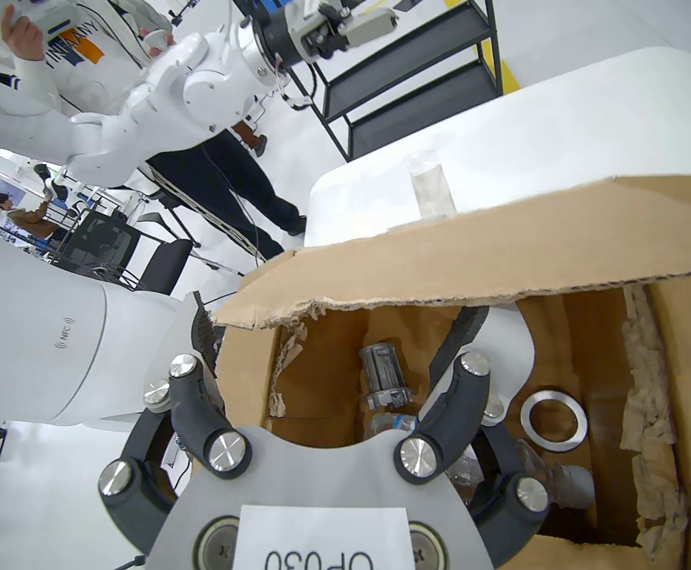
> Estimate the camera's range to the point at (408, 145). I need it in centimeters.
44.6 centimeters
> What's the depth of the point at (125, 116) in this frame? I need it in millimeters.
396 millimeters
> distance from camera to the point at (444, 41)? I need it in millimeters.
999 millimeters
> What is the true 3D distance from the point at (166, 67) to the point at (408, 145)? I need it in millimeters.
376 millimeters
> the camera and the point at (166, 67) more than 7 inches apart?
yes
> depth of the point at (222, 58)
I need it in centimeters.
30.5 centimeters
